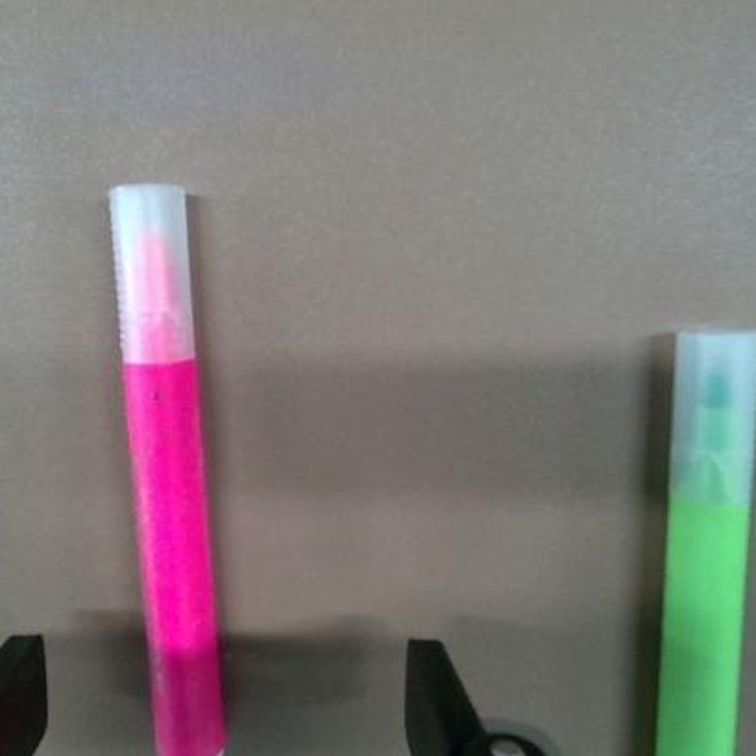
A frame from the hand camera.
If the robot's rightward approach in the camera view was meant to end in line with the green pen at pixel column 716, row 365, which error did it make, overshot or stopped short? Stopped short
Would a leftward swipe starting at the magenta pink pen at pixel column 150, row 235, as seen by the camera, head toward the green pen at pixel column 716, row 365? No
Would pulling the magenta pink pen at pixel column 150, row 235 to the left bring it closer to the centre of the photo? No
